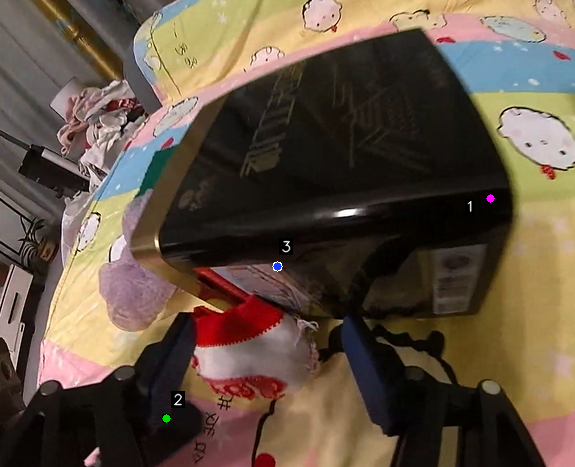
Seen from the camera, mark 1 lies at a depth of five centimetres.
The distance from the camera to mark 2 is seven centimetres.
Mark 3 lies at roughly nine centimetres from the camera.
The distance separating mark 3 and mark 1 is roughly seven centimetres.
